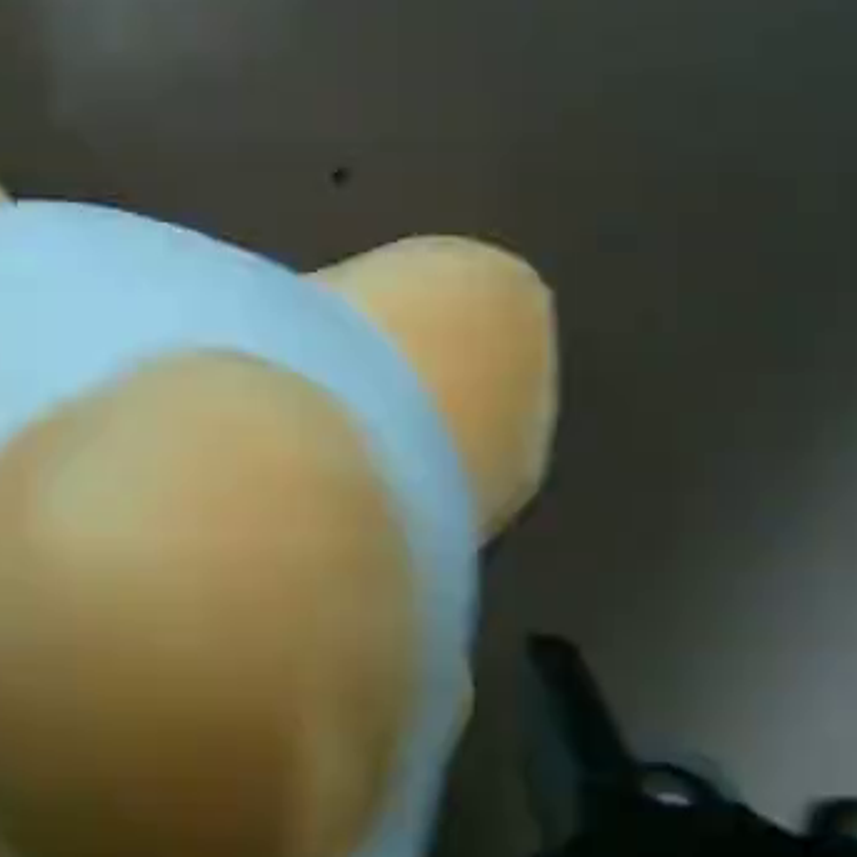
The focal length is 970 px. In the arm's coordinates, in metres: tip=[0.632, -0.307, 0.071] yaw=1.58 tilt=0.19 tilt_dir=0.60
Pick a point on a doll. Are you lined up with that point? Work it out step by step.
Doll: pixel (158, 495)
Going straight down, the gripper lands at: (270, 660)
Error right in the picture ≈ -0.014 m
Error up in the picture ≈ 0.042 m
Picture right, in the arm's axes = (cos(yaw), sin(yaw)) = (cos(1.58), sin(1.58)) = (-0.009, 1.000)
Picture up, in the arm's axes = (-sin(yaw), cos(yaw)) = (-1.000, -0.009)
Move = error right × picture right + error up × picture up = -0.014 × (-0.009, 1.000) + 0.042 × (-1.000, -0.009) = (-0.042, -0.014) m
New position = tip + move = (0.632, -0.307) + (-0.042, -0.014) = (0.590, -0.321) m
Length of the move = √((-0.042)² + (-0.014)²) = 0.044 m
Lined up (within 0.02 m)? 0.044 ≥ 0.02, so no
